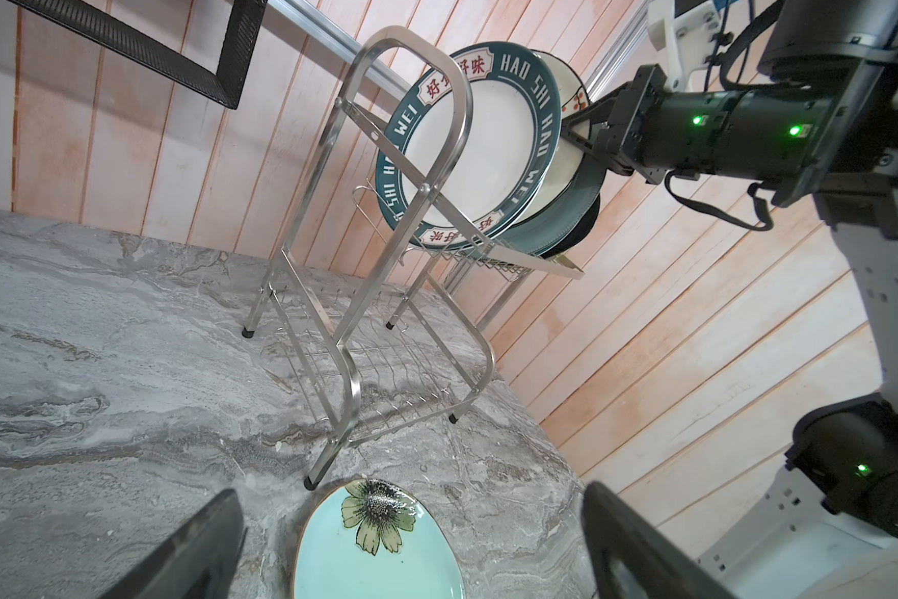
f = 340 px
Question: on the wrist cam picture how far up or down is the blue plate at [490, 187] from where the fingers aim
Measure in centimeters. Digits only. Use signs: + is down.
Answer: -3.4

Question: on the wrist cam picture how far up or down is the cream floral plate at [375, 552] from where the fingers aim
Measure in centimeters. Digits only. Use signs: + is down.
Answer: 30.2

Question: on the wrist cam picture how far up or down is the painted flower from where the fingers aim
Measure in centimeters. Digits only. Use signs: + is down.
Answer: 29.3

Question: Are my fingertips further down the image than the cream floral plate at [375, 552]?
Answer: no

